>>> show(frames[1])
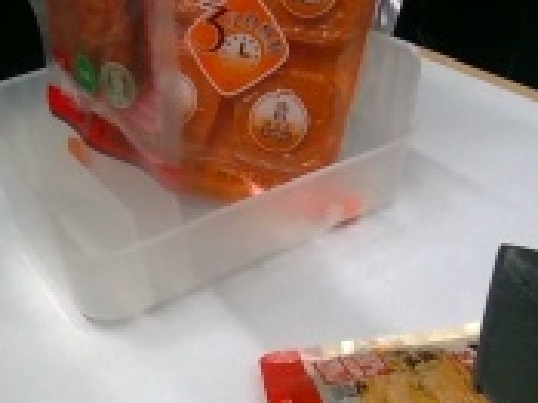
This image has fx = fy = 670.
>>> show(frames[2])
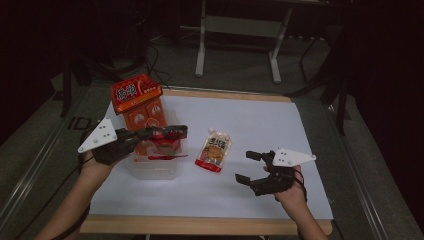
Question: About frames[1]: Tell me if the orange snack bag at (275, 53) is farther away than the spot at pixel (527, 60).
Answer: No.

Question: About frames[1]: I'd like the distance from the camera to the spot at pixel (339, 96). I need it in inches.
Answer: The spot at pixel (339, 96) lies at roughly 16.5 in from the camera.

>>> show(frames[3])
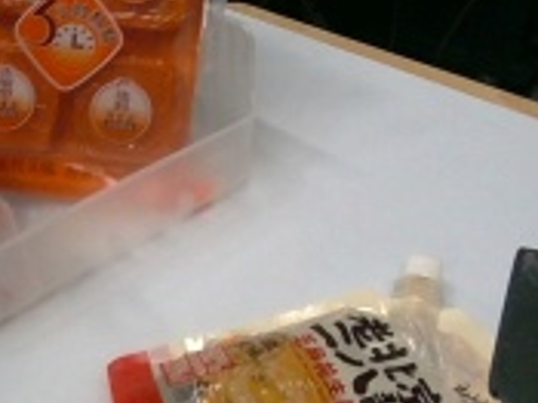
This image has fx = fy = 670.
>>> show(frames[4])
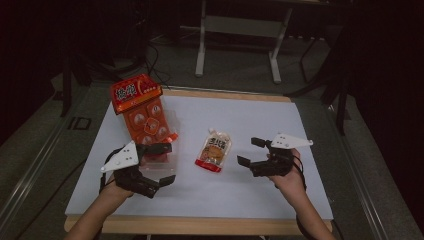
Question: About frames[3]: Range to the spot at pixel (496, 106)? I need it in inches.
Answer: In camera coordinates, the spot at pixel (496, 106) has a depth of 19.1 in.

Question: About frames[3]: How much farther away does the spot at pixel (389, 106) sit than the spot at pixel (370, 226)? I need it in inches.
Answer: The additional distance from the camera to the spot at pixel (389, 106), beyond the spot at pixel (370, 226), is 4.3 in.

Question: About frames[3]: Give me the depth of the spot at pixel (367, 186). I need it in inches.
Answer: Seen from the camera, the spot at pixel (367, 186) lies at a depth of 16.3 in.

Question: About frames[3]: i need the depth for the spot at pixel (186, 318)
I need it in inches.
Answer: From where the picture was taken, the spot at pixel (186, 318) is about 12.8 in away.

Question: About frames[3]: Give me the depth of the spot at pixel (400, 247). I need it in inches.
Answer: The camera sees the spot at pixel (400, 247) at a depth of 14.5 in.

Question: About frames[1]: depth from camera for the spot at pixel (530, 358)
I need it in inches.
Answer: Measured from the camera, the spot at pixel (530, 358) is 3.5 in away.

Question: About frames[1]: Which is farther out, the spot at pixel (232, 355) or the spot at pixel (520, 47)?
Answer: As for the spot at pixel (232, 355) and the spot at pixel (520, 47), the farther away is the spot at pixel (520, 47).

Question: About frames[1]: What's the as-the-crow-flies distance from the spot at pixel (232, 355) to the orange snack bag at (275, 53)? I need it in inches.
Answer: The actual distance between the spot at pixel (232, 355) and the orange snack bag at (275, 53) is close to 7.2 in.

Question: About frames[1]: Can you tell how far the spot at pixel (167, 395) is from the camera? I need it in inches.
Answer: The range from the camera to the spot at pixel (167, 395) is 11.9 in.

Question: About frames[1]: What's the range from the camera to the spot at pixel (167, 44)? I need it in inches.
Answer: From the look of it, the spot at pixel (167, 44) is 10.1 in from the camera.

